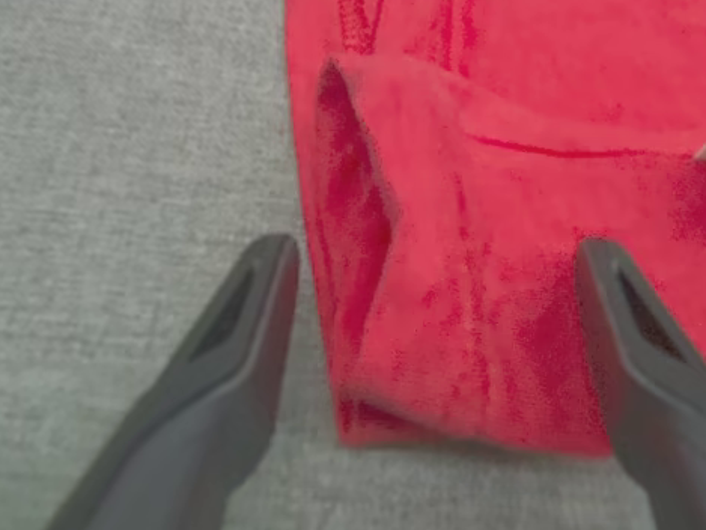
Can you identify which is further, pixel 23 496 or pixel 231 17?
pixel 231 17

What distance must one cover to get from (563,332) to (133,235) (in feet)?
0.228

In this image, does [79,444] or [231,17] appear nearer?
[79,444]

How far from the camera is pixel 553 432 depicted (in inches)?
4.19

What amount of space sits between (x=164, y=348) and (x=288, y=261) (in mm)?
26

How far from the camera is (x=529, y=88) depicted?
0.143 meters

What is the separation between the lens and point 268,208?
0.127 m

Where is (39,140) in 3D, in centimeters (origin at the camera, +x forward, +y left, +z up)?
(13.2, 5.3, 2.1)

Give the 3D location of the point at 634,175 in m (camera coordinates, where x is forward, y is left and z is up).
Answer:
(0.121, -0.048, 0.015)

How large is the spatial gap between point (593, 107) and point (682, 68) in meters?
0.026

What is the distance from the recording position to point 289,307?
9.8cm

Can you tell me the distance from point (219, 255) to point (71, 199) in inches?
1.02

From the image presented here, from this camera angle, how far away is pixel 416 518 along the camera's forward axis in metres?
0.106

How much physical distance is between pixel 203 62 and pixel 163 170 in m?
0.026

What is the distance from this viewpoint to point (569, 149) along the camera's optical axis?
126mm

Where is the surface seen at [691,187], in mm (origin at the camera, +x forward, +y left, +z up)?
(120, -58, 13)

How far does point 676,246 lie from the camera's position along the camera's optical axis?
0.385 feet

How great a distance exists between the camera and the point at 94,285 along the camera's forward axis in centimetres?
11.9

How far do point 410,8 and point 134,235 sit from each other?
6.8cm

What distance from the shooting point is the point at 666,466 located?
0.073m
